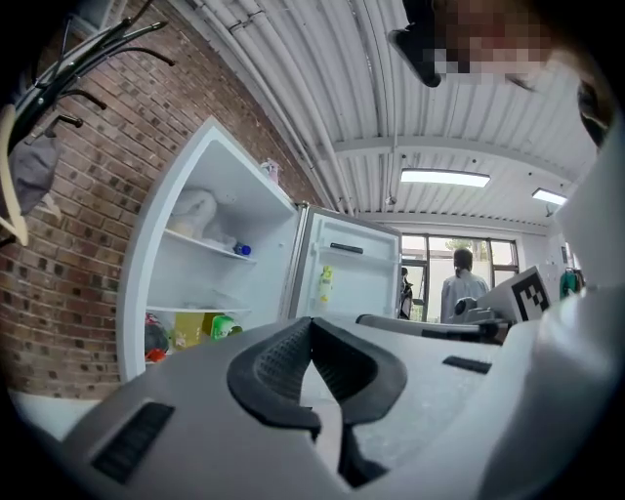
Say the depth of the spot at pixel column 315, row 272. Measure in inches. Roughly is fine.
approximately 21 in

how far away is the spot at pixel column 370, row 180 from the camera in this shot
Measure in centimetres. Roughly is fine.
approximately 229 cm

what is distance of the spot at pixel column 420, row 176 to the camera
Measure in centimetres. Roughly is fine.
approximately 145 cm

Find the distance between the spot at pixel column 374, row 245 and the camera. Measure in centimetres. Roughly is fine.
approximately 64 cm

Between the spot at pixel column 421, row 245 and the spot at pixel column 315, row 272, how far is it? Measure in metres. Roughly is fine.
approximately 3.60 m

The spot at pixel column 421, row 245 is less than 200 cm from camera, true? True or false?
false

